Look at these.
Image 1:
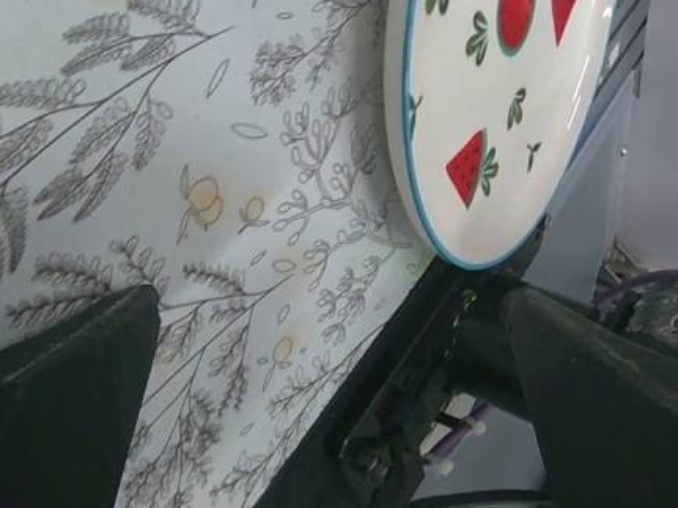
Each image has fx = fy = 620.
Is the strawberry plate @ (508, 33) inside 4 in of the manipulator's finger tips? No
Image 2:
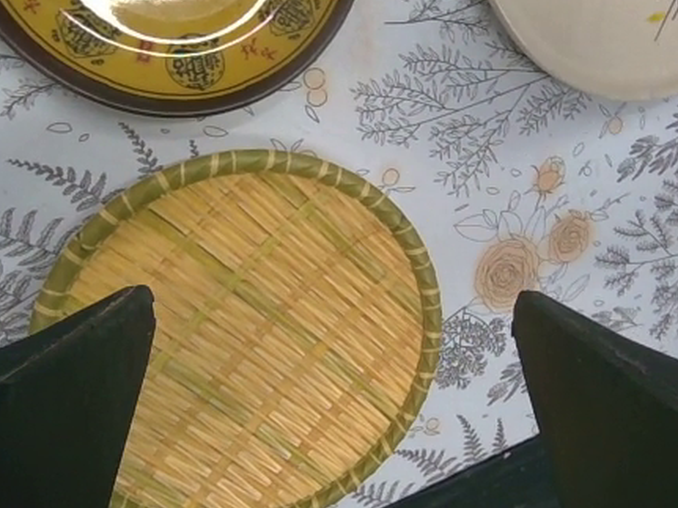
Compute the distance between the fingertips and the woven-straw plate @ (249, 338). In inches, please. 5.4
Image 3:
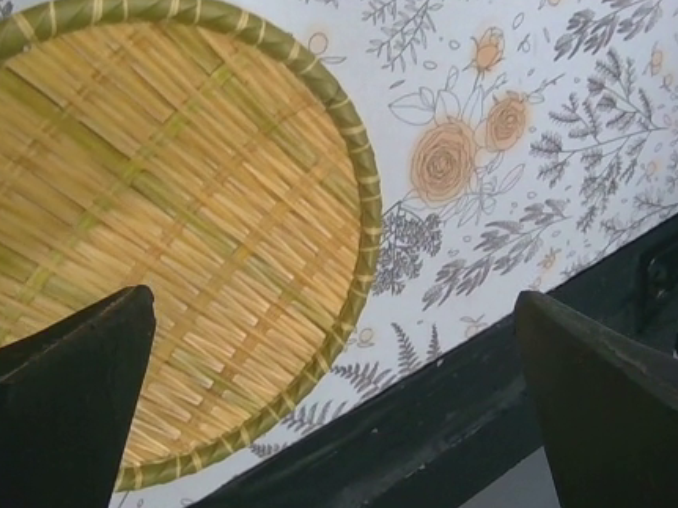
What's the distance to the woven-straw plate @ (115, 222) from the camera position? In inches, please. 8.3
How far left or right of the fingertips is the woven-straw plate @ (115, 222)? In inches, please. left: 3.0
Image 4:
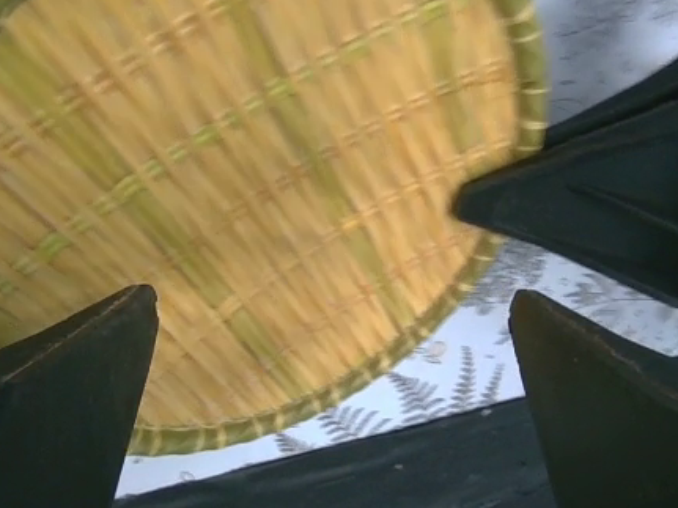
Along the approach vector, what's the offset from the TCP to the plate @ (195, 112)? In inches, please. 1.8
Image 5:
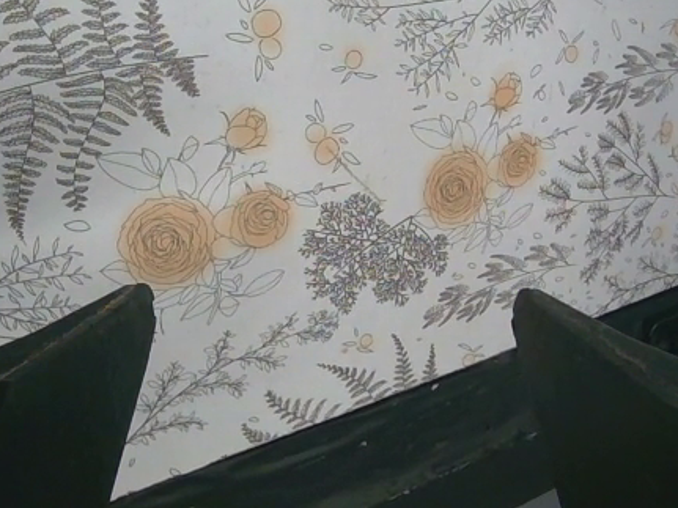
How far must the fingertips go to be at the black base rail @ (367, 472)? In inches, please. 8.9
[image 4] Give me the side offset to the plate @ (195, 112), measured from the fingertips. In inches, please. left: 1.4
